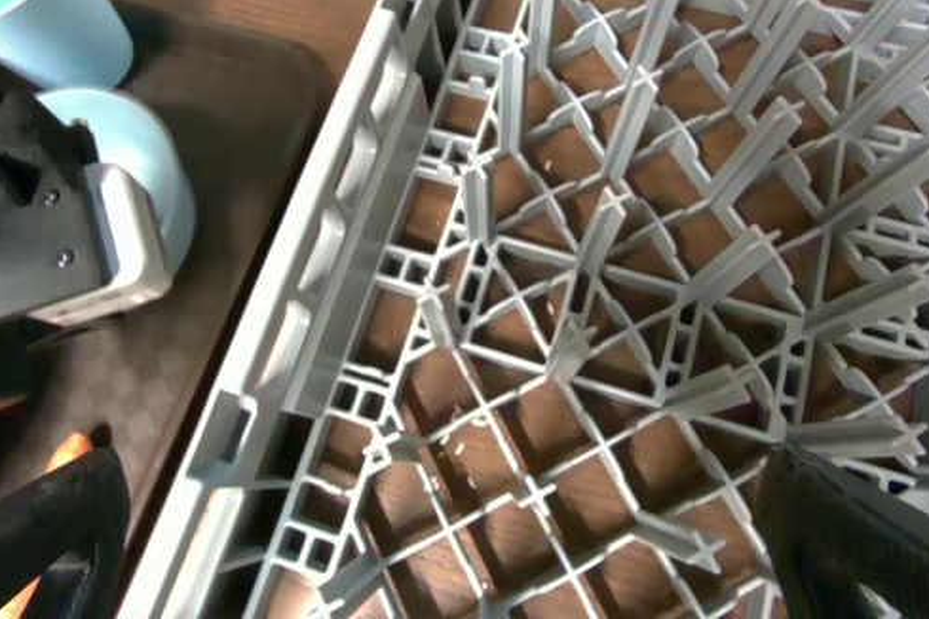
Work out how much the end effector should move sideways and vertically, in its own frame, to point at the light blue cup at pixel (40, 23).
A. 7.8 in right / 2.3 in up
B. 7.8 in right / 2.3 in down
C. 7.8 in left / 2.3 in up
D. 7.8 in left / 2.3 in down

C

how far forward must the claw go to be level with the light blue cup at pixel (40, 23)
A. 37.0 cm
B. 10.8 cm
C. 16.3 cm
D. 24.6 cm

D

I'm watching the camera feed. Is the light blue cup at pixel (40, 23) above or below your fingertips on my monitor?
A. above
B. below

A

